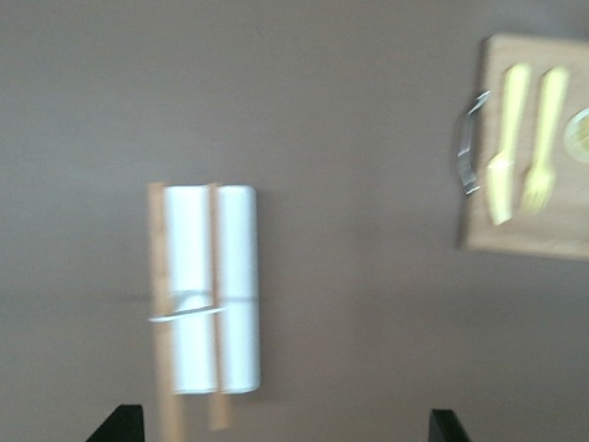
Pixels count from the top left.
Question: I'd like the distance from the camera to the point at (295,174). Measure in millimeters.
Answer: 557 mm

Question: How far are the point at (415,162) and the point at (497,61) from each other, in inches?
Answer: 5.7 in

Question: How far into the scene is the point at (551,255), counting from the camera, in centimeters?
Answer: 56.0 cm

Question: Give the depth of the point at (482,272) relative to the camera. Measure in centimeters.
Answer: 56.1 cm

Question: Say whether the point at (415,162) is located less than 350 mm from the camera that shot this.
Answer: no

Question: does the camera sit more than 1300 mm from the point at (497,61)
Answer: no

